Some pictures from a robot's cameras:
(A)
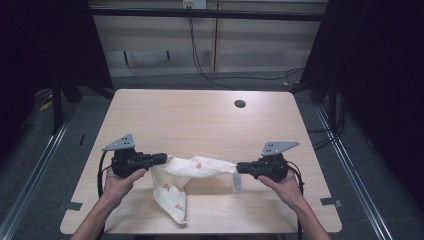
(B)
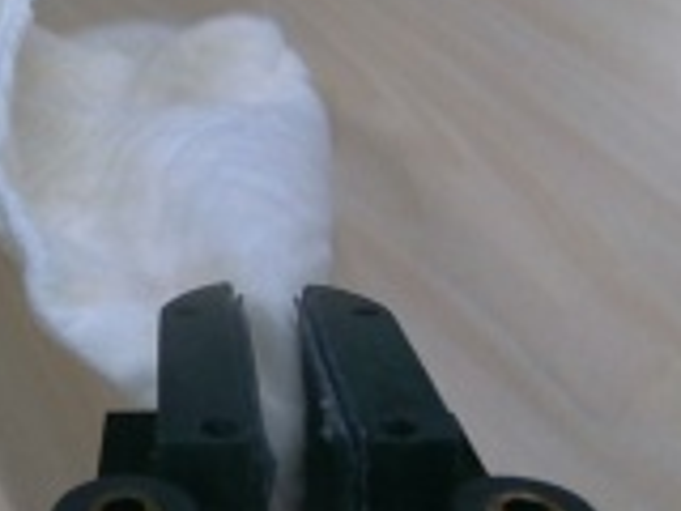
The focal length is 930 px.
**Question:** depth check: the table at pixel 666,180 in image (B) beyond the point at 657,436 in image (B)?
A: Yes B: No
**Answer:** A

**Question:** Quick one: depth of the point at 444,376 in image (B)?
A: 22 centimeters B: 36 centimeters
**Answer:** A

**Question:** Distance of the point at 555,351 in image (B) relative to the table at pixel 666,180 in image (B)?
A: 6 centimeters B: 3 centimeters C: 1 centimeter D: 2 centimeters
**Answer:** A

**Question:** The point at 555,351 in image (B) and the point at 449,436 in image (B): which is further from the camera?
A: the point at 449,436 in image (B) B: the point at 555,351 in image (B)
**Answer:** B

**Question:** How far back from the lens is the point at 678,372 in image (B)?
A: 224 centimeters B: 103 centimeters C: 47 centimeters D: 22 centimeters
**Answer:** D

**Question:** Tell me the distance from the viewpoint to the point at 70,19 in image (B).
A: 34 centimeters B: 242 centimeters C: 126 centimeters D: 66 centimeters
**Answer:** A

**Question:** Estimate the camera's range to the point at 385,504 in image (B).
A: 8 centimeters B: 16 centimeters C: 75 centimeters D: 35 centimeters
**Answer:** A

